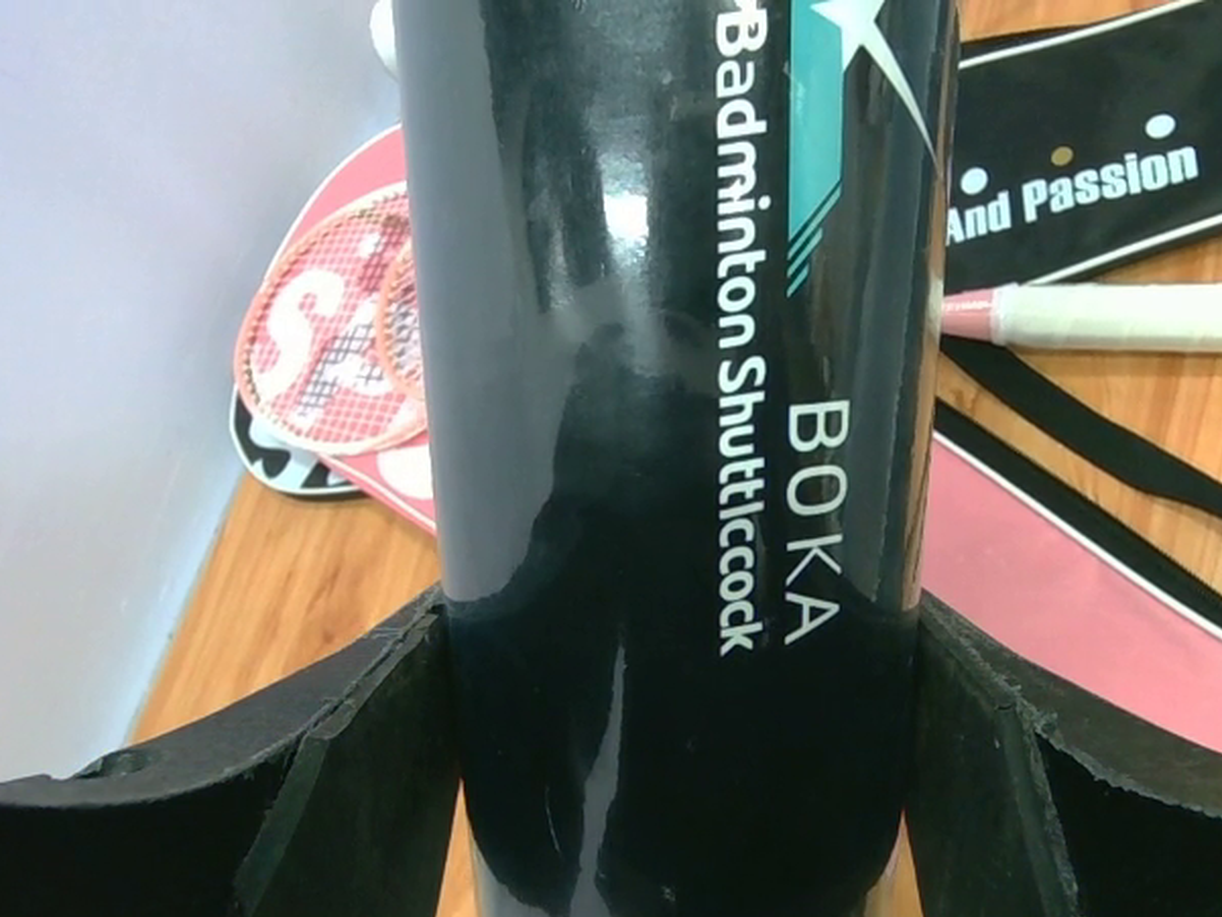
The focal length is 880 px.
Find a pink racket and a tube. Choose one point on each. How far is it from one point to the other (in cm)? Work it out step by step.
Pink racket: pixel (326, 360), depth ≈ 56.4 cm
Tube: pixel (680, 184), depth ≈ 8.4 cm
Difference in the image plane ≈ 24.2 cm
Depth difference = 56.4 − 8.4 = 48.0 cm
Total distance = √(difference in the image plane² + depth difference²) = √(24.2² + 48.0²) = 53.8 cm
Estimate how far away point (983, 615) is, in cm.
32.1
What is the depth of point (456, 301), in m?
0.098
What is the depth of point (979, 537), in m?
0.333
